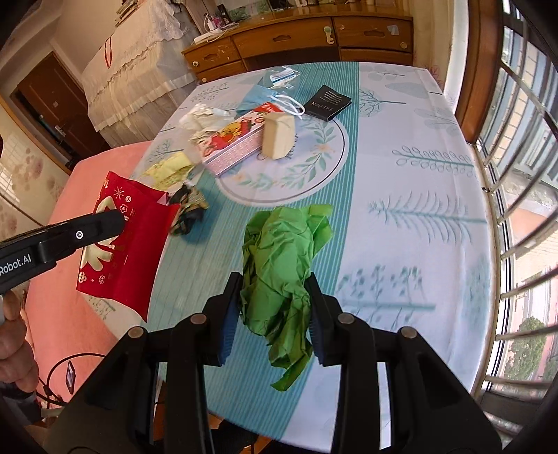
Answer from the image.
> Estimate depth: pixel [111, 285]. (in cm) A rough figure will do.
9 cm.
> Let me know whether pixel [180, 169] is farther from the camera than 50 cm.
No.
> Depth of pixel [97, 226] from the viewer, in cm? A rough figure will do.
10 cm.
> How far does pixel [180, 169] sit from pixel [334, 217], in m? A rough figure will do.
0.24 m.
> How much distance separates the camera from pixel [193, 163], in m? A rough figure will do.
0.35 m.
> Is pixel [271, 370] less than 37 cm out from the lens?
Yes.
